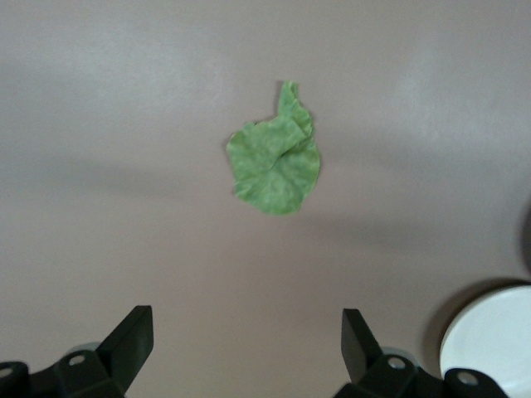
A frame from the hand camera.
State the distance between the gripper fingertips and the wrinkly green lettuce leaf. Answer in centimeters.
About 23.3 cm from the wrinkly green lettuce leaf.
